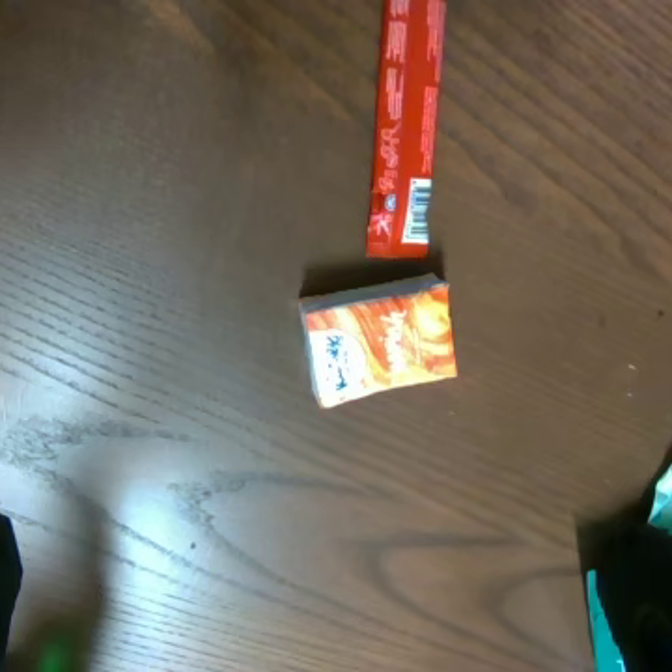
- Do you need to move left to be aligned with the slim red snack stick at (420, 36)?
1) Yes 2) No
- 2) No
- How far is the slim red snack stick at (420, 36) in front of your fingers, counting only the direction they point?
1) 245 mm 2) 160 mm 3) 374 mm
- 1) 245 mm
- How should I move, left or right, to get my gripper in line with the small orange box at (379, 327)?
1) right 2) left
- 1) right
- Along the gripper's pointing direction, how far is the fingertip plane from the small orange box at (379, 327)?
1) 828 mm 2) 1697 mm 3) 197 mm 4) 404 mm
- 3) 197 mm
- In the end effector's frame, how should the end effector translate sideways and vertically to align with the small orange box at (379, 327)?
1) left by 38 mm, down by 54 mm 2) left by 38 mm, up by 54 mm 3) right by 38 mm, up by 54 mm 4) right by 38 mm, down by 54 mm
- 4) right by 38 mm, down by 54 mm
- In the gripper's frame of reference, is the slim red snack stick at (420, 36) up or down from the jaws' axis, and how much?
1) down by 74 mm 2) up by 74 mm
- 2) up by 74 mm
